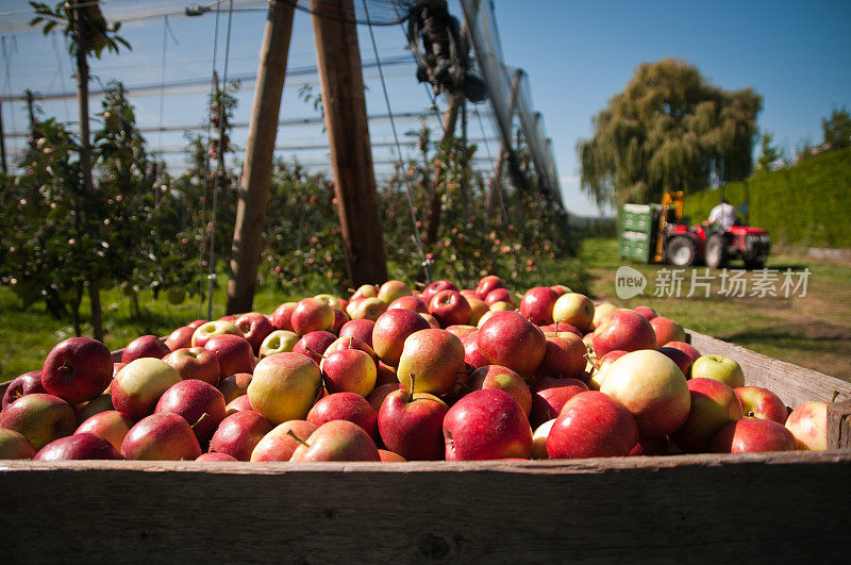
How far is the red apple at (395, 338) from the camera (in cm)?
63.6
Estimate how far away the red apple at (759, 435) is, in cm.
44.1
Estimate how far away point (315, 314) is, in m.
0.767
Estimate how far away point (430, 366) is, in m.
0.553
